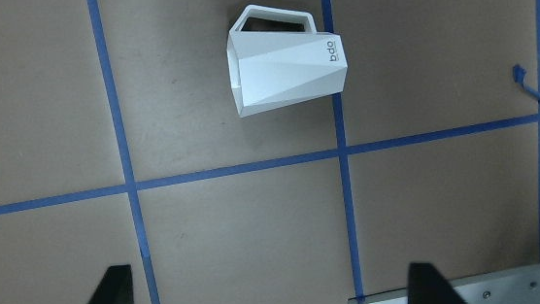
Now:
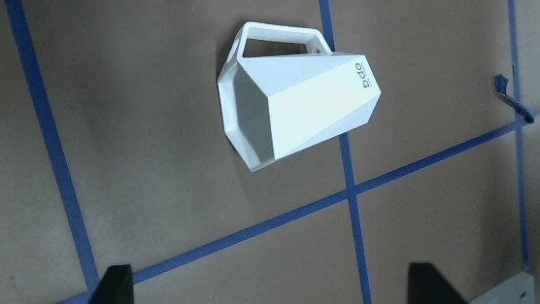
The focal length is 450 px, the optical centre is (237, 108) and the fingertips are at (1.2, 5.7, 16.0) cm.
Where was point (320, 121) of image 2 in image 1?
[283, 84]
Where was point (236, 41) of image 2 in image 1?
[239, 18]
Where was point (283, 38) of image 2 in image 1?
[279, 18]
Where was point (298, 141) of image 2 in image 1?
[261, 97]
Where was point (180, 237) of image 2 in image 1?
[192, 160]
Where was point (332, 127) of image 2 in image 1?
[298, 91]
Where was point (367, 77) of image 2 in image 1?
[336, 53]
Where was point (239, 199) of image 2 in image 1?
[240, 140]
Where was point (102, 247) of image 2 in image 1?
[137, 156]
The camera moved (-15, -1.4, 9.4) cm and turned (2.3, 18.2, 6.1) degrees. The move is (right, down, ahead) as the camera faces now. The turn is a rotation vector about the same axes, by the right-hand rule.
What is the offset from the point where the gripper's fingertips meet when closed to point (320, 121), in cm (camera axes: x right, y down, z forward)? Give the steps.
In image 1: (283, 84)
Lens distortion: small
Without the rotation = (283, 84) rotated by (-2.3, -18.2, -6.1) degrees = (137, 105)
Disparity in x = 137 - 320 = -183 px
Pixels from centre = 137 - 237 = -100 px
Depth = (focal length * move right - pixels from centre * move ahead) / disparity = (450 * (-15) - (-100) * 9.4) / (-183) = (-6750 - (-940)) / (-183) = -5810 / (-183) = 31.7 cm
Right of the camera = (x - centre x) * depth / focal length = (320 - 237) * 31.7 / 450 = 5.8 cm
Down from the camera = (y - centre y) * depth / focal length = (121 - 108) * 31.7 / 450 = 0.9 cm
From the fingertips = (right, down, depth) - fingertips = (5.8, 0.9, 31.7) - (1.2, 5.7, 16.0) = (4.6, -4.8, 15.7) cm
Between the fingers? no
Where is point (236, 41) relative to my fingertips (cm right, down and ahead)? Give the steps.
In image 1: (239, 18)
Lens distortion: small
Without the rotation = (239, 18) rotated by (-2.3, -18.2, -6.1) degrees = (83, 41)
Disparity in x = 83 - 236 = -153 px
Pixels from centre = 83 - 237 = -154 px
Depth = (focal length * move right - pixels from centre * move ahead) / disparity = (450 * (-15) - (-154) * 9.4) / (-153) = (-6750 - (-1447.6)) / (-153) = -5302.4 / (-153) = 34.7 cm
Right of the camera = (x - centre x) * depth / focal length = (236 - 237) * 34.7 / 450 = -0.1 cm
Down from the camera = (y - centre y) * depth / focal length = (41 - 108) * 34.7 / 450 = -5.2 cm
From the fingertips = (right, down, depth) - fingertips = (-0.1, -5.2, 34.7) - (1.2, 5.7, 16.0) = (-1.3, -10.9, 18.7) cm
Between the fingers? no
